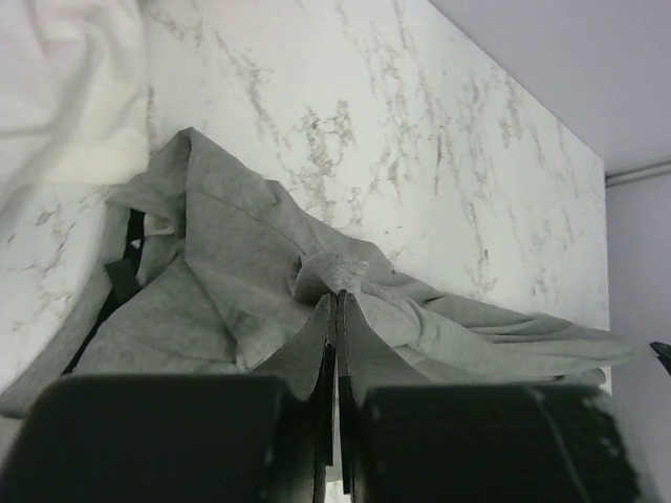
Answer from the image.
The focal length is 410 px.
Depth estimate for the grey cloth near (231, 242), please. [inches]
roughly 12.6 inches
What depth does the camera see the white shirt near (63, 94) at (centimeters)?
roughly 22.1 centimeters
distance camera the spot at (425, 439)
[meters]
roughly 0.030 meters
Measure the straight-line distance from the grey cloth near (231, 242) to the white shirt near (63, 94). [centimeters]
roughly 14.2 centimeters
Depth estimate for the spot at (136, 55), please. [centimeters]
roughly 26.5 centimeters
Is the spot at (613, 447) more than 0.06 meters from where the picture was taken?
nope
